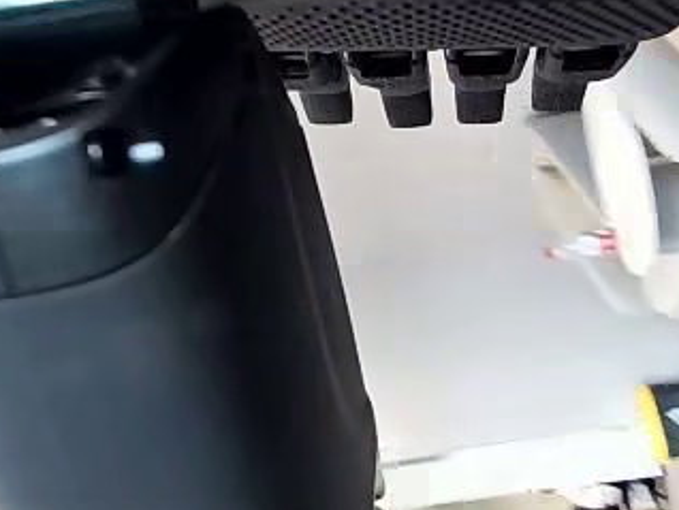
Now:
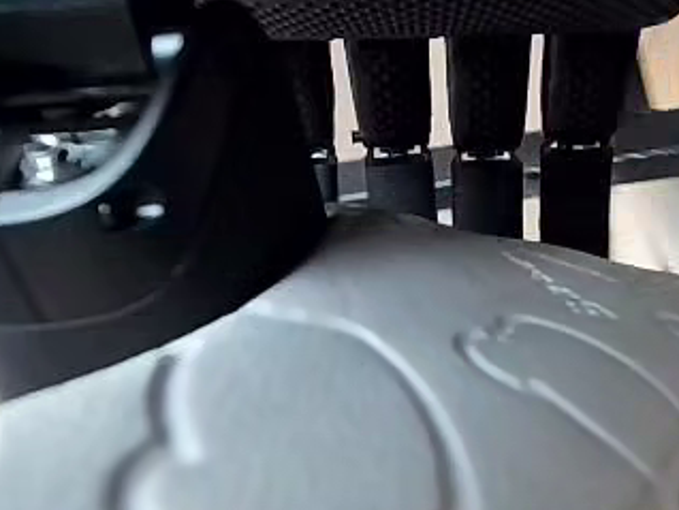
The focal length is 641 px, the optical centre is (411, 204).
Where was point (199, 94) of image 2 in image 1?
moved
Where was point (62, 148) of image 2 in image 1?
moved
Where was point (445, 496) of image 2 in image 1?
out of view
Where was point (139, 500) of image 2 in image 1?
out of view
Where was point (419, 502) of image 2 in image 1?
out of view
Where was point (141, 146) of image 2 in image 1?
moved
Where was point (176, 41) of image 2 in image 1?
moved
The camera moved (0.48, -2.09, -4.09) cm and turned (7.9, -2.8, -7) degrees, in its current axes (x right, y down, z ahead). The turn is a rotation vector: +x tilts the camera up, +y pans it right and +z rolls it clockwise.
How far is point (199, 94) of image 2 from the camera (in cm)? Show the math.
Match in image 1: it moved, so can't triangulate
Estimated depth ≈ 5.6 cm
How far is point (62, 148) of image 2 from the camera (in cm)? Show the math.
Match in image 1: it moved, so can't triangulate
Estimated depth ≈ 5.5 cm
